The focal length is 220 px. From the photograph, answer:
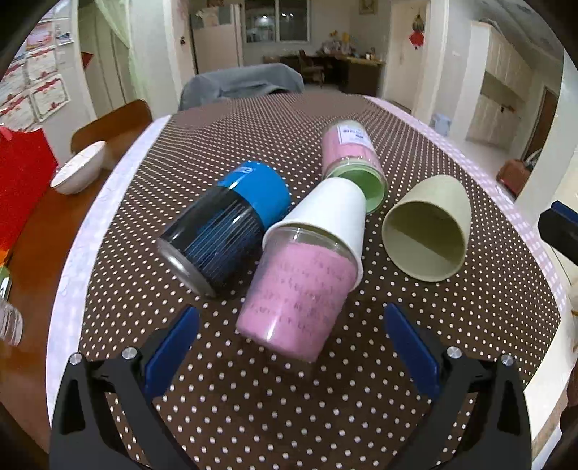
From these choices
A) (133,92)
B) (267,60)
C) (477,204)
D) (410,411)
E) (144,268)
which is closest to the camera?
(410,411)

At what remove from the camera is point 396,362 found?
0.14 metres

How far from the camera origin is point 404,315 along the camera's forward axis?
90mm

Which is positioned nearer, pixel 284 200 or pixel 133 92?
pixel 284 200

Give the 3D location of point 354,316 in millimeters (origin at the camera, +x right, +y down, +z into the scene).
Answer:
(50, 58, 163)

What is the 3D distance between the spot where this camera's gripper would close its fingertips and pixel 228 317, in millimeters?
64

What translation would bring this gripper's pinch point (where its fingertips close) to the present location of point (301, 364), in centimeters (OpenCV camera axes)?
(0.8, 5.1, 1.0)

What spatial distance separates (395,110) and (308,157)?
443 millimetres

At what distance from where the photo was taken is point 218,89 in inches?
27.28

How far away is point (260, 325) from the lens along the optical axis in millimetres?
115

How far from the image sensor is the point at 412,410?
110mm

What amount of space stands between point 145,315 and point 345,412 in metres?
0.18

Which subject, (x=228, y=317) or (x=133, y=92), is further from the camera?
(x=133, y=92)

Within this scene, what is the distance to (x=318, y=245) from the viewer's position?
13.3 cm

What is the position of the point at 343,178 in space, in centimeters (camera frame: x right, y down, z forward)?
(4.7, -5.8, 19.2)

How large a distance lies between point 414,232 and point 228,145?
318 millimetres

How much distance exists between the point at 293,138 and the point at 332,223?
27.3 centimetres

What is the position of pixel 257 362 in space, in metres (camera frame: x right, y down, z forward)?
(-0.024, 0.086, 0.142)

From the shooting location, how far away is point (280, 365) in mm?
140

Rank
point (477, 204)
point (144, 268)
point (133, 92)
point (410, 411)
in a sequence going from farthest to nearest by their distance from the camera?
1. point (133, 92)
2. point (477, 204)
3. point (144, 268)
4. point (410, 411)

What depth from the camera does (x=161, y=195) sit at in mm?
266

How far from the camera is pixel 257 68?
2.267 ft

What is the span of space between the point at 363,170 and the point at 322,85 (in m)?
4.49

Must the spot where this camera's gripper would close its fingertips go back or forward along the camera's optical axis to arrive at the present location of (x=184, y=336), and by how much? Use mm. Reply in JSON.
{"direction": "back", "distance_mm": 40}

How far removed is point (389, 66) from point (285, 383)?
4.34 meters

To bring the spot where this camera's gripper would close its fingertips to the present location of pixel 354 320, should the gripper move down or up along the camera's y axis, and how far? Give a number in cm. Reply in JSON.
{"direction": "down", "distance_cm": 2.5}
